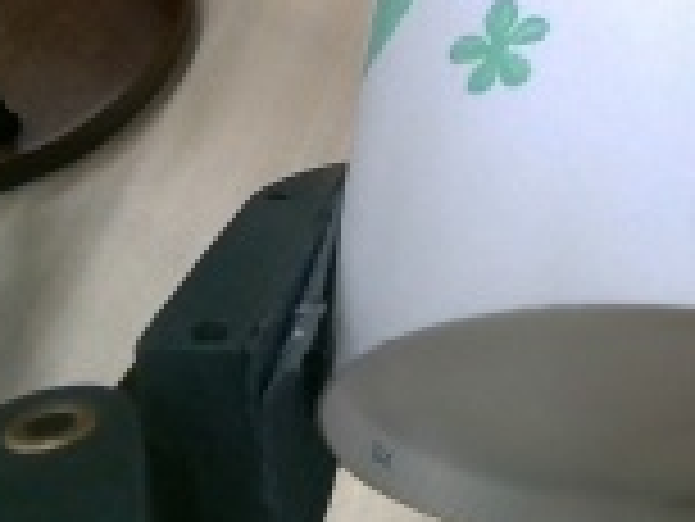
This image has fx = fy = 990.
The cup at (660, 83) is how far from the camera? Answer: 0.061 m
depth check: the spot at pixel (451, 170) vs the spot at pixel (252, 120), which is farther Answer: the spot at pixel (252, 120)
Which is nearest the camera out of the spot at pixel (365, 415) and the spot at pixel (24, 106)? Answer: the spot at pixel (365, 415)
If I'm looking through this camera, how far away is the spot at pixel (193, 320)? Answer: 0.073 m
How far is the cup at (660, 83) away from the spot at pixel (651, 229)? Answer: 0.010 m
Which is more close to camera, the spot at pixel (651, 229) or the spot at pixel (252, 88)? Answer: the spot at pixel (651, 229)
